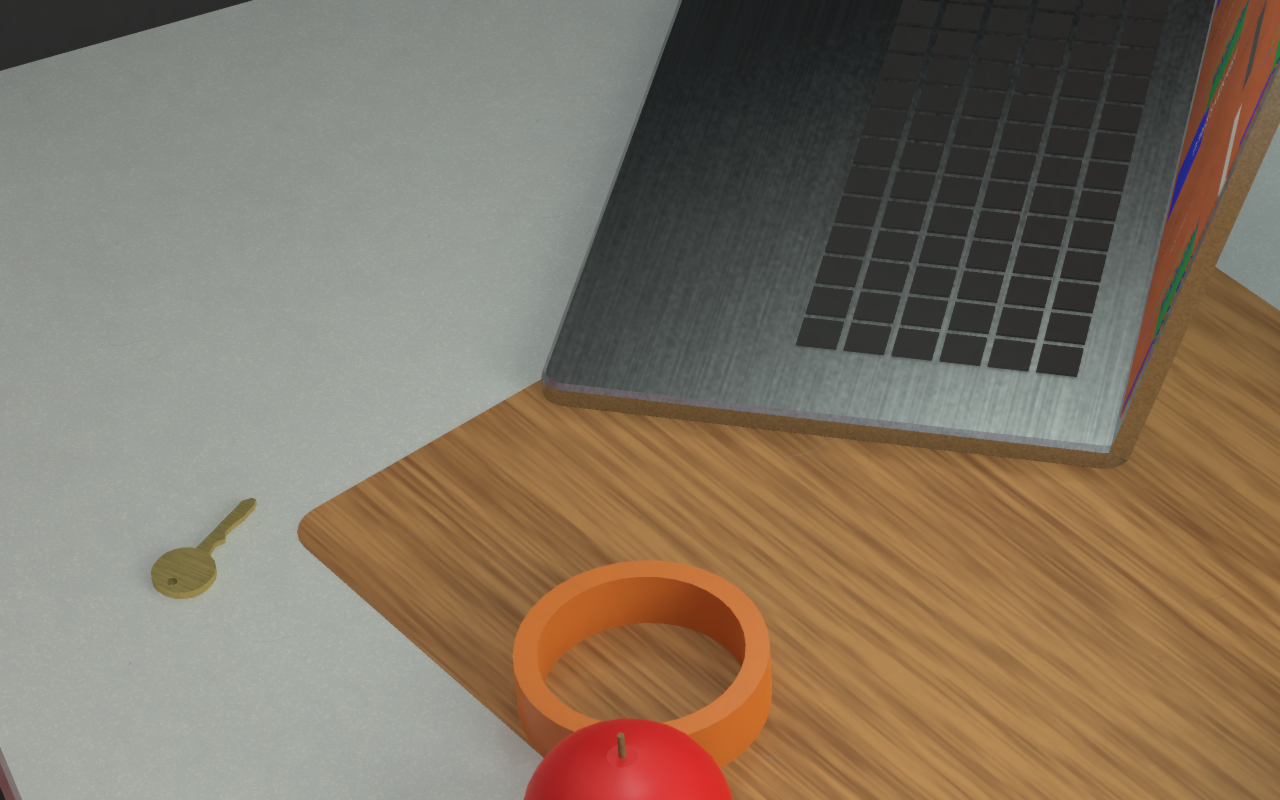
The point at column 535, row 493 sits 1.8 m from the camera.
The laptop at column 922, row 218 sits 1.9 m from the camera.
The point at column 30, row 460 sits 1.8 m from the camera.
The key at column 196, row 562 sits 1.8 m from the camera.
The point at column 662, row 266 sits 1.9 m from the camera.
